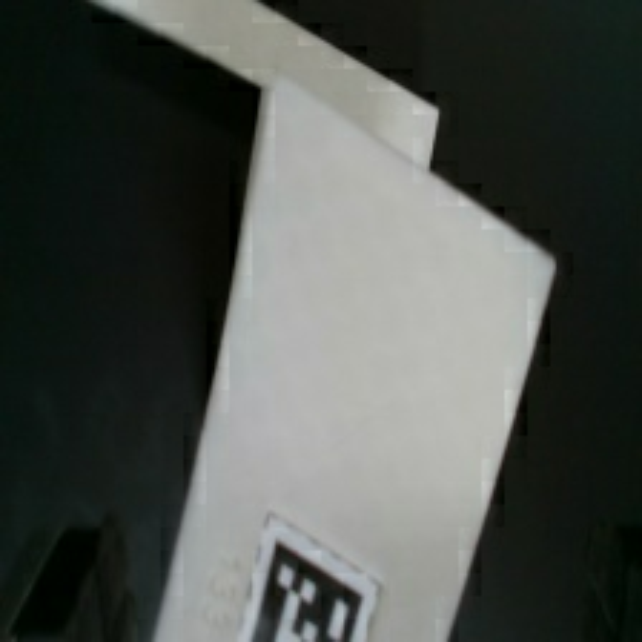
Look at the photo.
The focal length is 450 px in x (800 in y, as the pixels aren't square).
distance from camera to the white cabinet panel located at (359, 374) (inches): 4
point (368, 534) depth (from camera) (inches): 4
distance point (454, 230) to point (124, 87) (inches): 8
depth to point (471, 548) (inches): 4
real distance the white cabinet panel located at (359, 374) to point (288, 560) (inches): 1
camera depth of point (560, 270) (inches): 11
